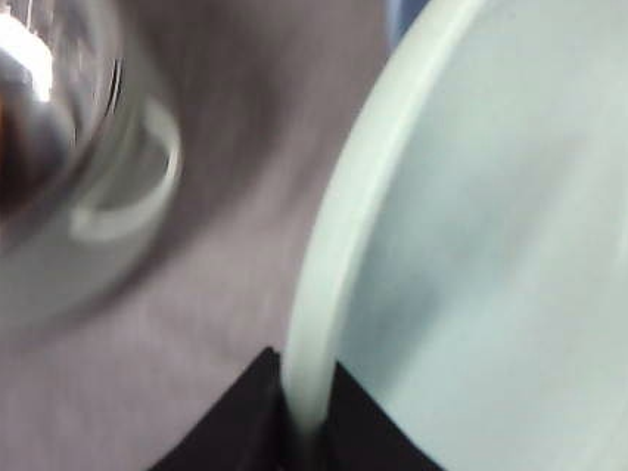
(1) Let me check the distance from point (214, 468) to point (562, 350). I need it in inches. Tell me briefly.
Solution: ~5.3 in
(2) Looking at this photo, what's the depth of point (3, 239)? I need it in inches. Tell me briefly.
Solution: Depth: 11.7 in.
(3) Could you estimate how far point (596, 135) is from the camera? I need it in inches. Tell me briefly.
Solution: About 6.7 in.
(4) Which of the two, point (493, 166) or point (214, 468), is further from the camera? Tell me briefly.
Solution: Probably point (493, 166).
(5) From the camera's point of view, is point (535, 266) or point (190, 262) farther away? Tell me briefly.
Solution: I'd go with point (190, 262).
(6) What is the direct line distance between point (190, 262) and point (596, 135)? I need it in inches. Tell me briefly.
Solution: It's about 11.9 in.
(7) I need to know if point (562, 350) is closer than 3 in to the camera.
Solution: no
